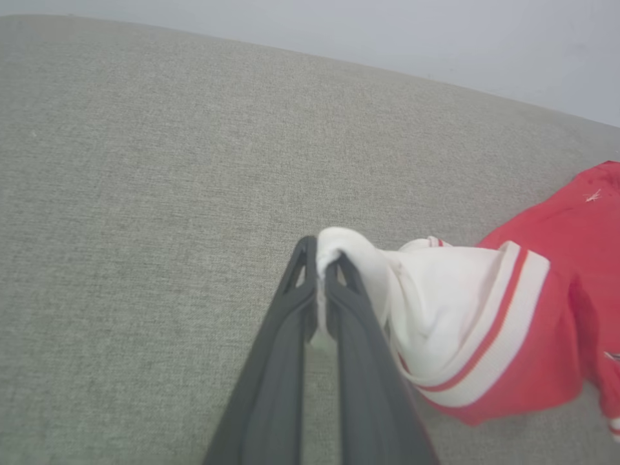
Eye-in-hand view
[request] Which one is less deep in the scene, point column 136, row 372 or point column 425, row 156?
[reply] point column 136, row 372
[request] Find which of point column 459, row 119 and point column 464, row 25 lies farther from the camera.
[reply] point column 464, row 25
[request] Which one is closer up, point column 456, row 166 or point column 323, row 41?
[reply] point column 456, row 166
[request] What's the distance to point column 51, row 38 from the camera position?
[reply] 0.325m
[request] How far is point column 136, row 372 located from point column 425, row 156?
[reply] 0.261m
